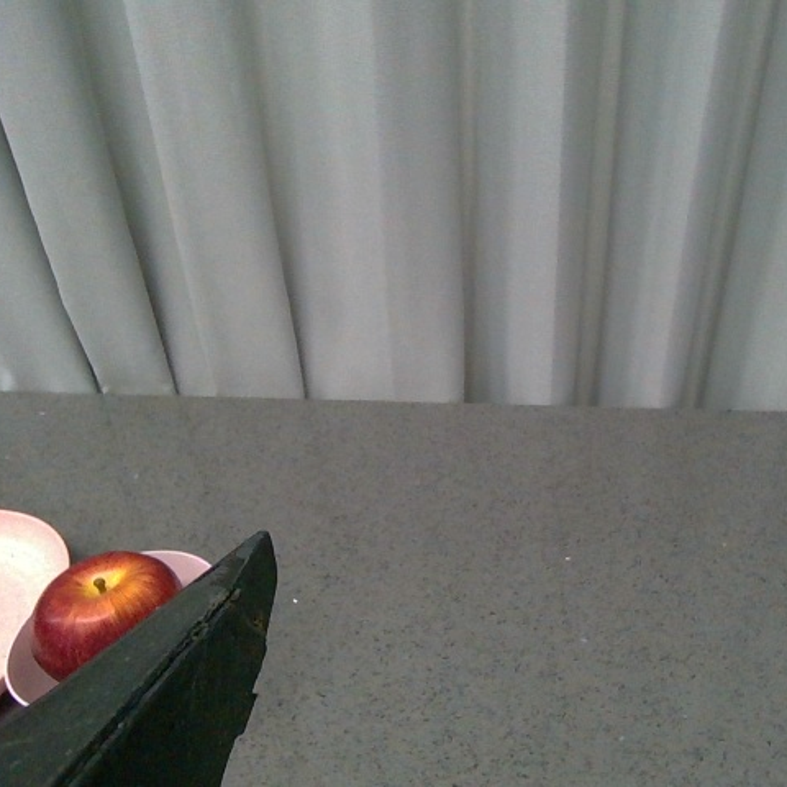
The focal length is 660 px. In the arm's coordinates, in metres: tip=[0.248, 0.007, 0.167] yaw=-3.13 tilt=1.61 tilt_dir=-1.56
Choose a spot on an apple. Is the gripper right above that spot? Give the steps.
Apple: pixel (100, 602)
Where the gripper would land: below the image
Offset right in the image ≈ -0.219 m
Offset up in the image ≈ 0.184 m
Image right, in the arm's axes = (cos(yaw), sin(yaw)) = (cos(-3.13), sin(-3.13)) = (-1.000, -0.012)
Image up, in the arm's axes = (-sin(yaw), cos(yaw)) = (0.012, -1.000)
Move = offset right · image right + offset up · image up = -0.219 · (-1.000, -0.012) + 0.184 · (0.012, -1.000) = (0.221, -0.181) m
New position = tip + move = (0.248, 0.007) + (0.221, -0.181) = (0.469, -0.174) m
Length of the move = √(0.221² + (-0.181)²) = 0.286 m
Lined up (within 0.02 m)? 0.286 ≥ 0.02, so no
